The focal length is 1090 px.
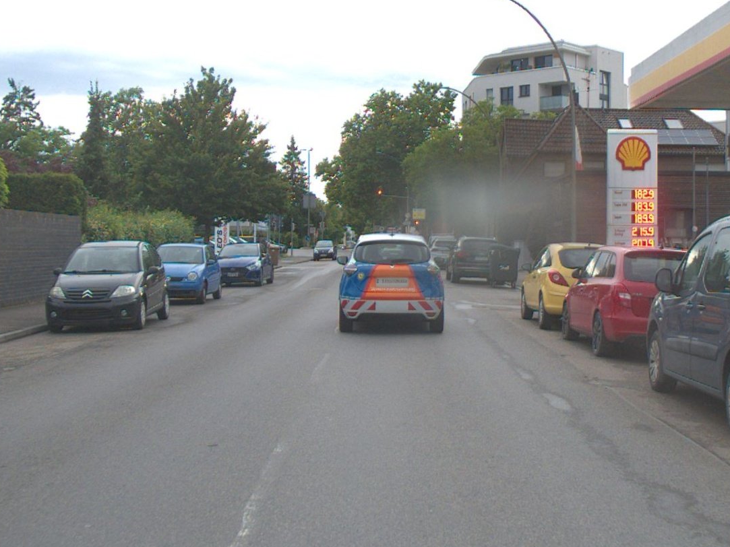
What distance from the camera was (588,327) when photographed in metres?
15.5

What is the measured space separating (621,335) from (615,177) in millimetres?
24010

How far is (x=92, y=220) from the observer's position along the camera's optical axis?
98.5 feet

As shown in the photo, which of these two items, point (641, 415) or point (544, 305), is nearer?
point (641, 415)

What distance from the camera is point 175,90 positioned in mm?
51592

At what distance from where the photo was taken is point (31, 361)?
14500 mm

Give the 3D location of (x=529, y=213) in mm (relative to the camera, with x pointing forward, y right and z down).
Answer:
(58229, 8877, -3115)

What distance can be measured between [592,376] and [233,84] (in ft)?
142

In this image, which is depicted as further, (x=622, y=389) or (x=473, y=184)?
(x=473, y=184)

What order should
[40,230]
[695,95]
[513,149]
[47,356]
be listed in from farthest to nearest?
[513,149], [695,95], [40,230], [47,356]

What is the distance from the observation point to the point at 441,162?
72.3 m

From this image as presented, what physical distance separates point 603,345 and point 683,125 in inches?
2093

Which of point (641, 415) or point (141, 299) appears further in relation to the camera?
point (141, 299)

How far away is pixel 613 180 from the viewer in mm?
36976

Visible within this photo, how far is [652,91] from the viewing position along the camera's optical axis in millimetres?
27303

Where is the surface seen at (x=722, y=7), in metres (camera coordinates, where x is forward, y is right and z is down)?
(21.94, 7.35, -5.23)

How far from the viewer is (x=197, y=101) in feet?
172

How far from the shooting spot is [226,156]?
4971 cm

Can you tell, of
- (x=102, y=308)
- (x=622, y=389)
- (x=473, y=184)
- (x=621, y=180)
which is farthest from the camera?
(x=473, y=184)

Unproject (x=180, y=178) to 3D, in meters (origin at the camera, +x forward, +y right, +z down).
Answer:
(49.98, -8.38, -4.16)

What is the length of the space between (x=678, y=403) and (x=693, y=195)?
31105 mm

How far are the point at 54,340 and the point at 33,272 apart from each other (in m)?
7.26

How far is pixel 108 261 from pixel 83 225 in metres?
8.06
